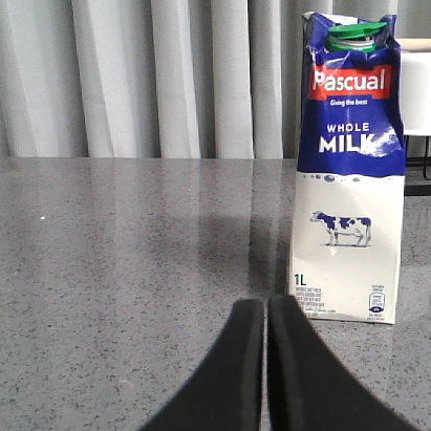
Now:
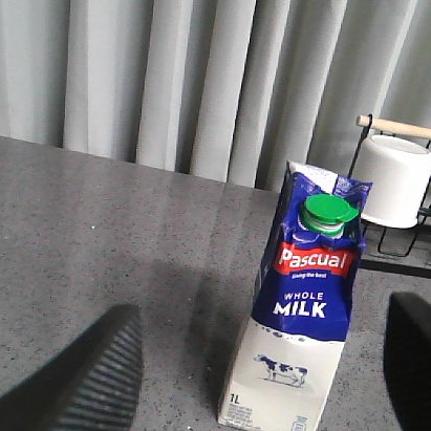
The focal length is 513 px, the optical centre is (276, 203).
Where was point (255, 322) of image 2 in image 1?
[302, 173]
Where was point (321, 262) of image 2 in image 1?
[358, 86]
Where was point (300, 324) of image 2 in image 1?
[351, 162]
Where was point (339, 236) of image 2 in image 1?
[372, 49]
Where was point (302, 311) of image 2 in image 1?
[350, 147]
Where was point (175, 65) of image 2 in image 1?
[181, 47]
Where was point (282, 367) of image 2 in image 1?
[343, 222]
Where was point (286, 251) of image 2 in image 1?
[318, 73]
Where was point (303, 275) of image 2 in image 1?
[342, 102]
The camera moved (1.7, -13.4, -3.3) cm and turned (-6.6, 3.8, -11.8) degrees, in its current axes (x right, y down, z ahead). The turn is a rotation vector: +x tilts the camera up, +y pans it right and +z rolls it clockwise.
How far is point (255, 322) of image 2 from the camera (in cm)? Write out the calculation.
Match in image 1: (302, 173)
Lens distortion: small
Corrected for the turn = (302, 173) rotated by (6.6, -3.8, 11.8) degrees = (280, 116)
Disparity in y = 116 - 322 = -206 px
Pixels from centre = 116 - 203 = -87 px
Depth = (focal length * move down - pixels from centre * move ahead) / disparity = (513 * (-13.4) - (-87) * (-3.3)) / (-206) = (-6874.2 - 287.1) / (-206) = -7161.3 / (-206) = 34.8 cm
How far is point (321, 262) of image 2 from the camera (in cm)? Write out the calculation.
Match in image 1: (358, 86)
Lens distortion: small
Corrected for the turn = (358, 86) rotated by (6.6, -3.8, 11.8) degrees = (354, 40)
Disparity in y = 40 - 262 = -222 px
Pixels from centre = 40 - 203 = -163 px
Depth = (focal length * move down - pixels from centre * move ahead) / disparity = (513 * (-13.4) - (-163) * (-3.3)) / (-222) = (-6874.2 - 537.9) / (-222) = -7412.1 / (-222) = 33.4 cm
